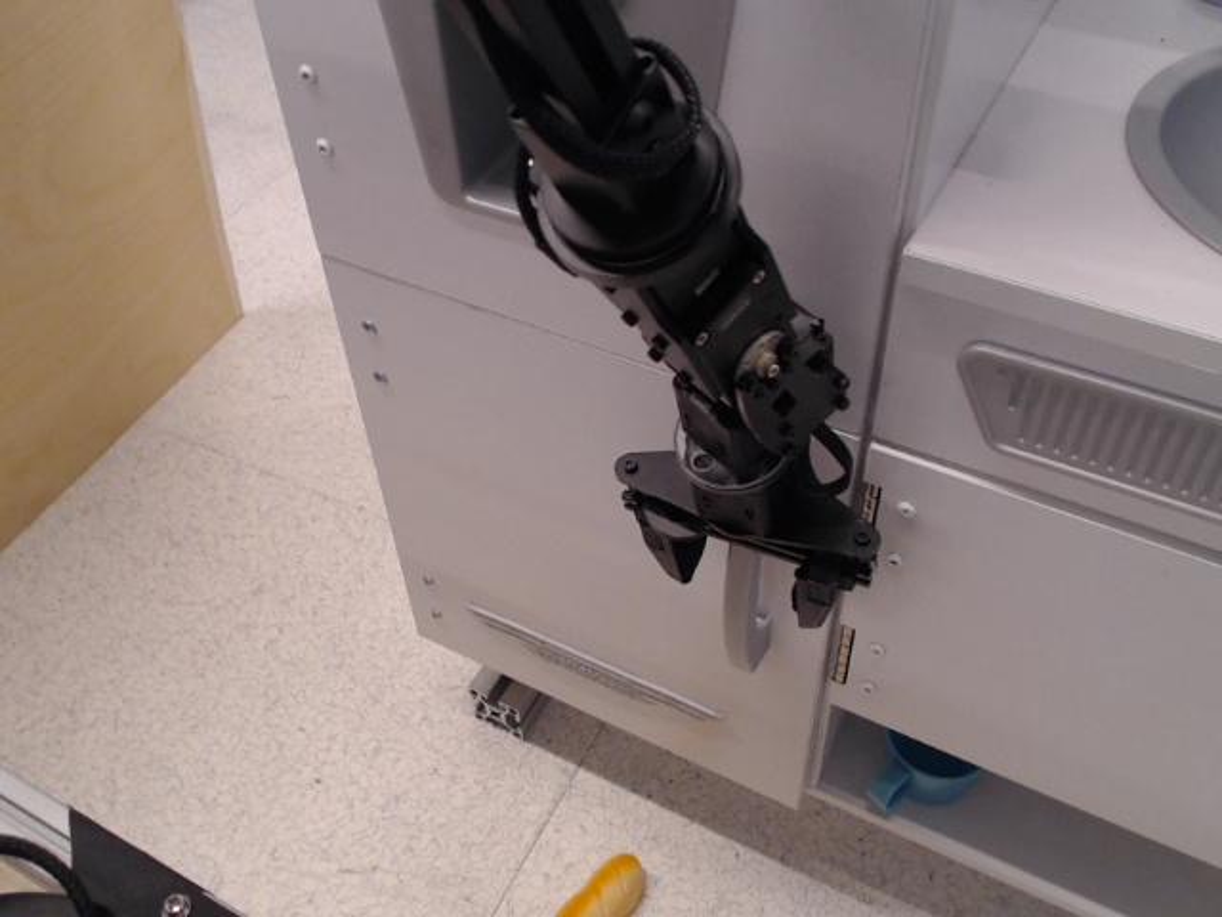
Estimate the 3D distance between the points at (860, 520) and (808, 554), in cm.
2.6
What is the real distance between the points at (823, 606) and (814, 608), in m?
0.007
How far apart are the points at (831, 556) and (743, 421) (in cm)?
9.3
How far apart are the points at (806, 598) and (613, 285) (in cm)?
21.6
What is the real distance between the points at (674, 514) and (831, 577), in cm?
6.5
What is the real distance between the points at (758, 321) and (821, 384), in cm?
5.2
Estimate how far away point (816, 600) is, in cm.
44.0
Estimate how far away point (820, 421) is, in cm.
37.1
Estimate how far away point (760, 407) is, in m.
0.34
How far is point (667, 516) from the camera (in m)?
0.45
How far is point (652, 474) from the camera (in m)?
0.44
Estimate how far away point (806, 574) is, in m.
0.43
